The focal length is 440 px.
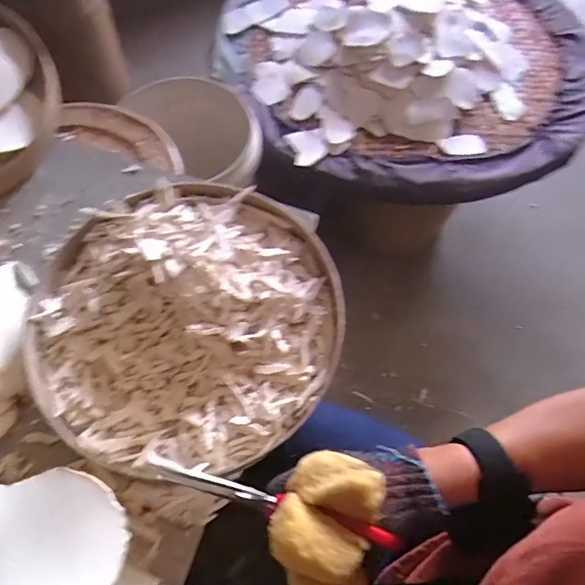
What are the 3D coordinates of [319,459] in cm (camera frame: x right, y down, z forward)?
(1.9, 11.9, 31.4)

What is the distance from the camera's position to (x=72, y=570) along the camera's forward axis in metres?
0.248

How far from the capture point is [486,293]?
3.464 ft

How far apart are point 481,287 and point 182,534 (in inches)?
34.98

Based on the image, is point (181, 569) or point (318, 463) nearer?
point (318, 463)

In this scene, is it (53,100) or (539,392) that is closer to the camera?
(53,100)

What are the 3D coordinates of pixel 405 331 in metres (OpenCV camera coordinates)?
(0.255, 0.089, 1.013)

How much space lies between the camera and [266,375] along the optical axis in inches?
16.28

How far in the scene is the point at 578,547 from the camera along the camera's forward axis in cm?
22.5

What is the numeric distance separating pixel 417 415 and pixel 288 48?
33.05 inches

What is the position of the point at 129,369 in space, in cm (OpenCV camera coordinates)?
(-15.6, 7.4, 40.8)

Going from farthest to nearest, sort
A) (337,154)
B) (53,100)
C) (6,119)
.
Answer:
(337,154), (53,100), (6,119)

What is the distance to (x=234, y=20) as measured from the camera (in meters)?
0.977

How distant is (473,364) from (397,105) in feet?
1.915

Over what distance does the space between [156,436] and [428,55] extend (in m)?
0.808

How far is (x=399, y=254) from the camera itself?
102.1cm

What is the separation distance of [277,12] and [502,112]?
55.4 cm

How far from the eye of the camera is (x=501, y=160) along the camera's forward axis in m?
0.841

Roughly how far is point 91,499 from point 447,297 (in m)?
0.919

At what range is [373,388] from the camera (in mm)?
968

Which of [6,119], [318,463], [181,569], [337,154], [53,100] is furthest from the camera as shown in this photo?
[337,154]

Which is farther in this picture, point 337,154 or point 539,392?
point 539,392

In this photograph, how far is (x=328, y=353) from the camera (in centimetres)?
43.0
